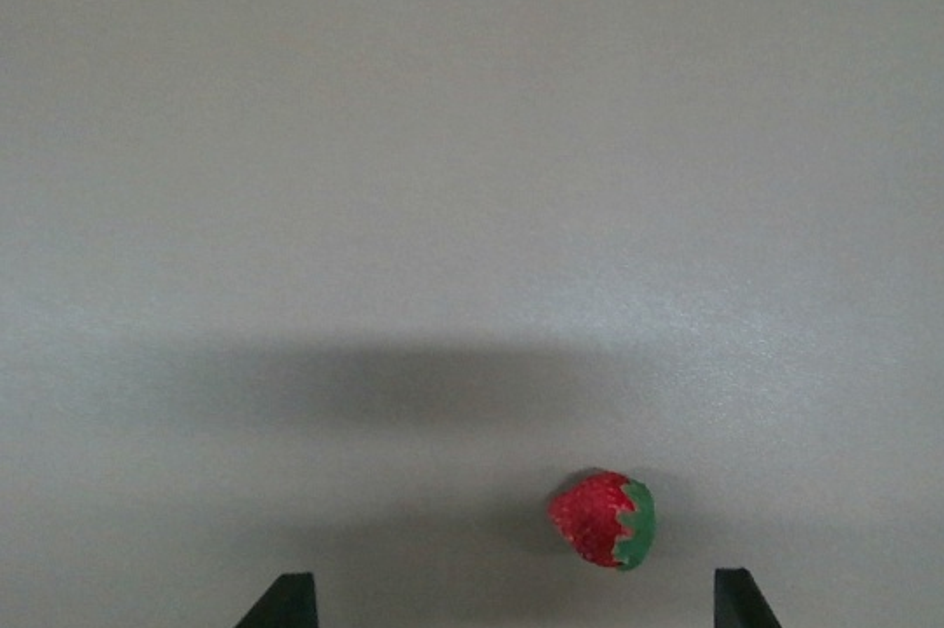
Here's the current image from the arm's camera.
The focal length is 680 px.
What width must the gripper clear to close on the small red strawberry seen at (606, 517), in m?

0.033 m

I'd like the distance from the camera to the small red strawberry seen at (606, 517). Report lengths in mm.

226 mm

